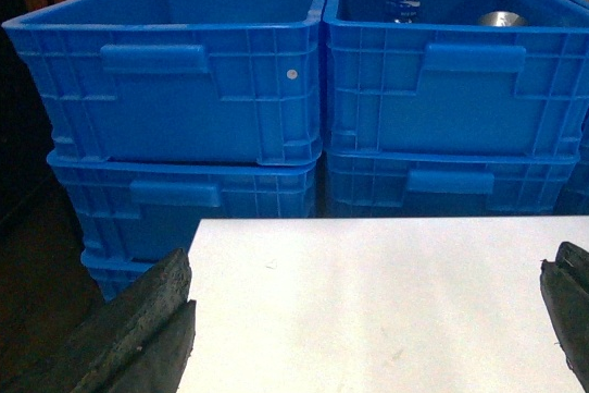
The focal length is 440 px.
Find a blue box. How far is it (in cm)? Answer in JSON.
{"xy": [166, 64], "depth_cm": 42.5}
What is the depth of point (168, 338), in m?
0.090
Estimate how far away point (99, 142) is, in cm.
49.2
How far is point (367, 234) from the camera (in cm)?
48.2
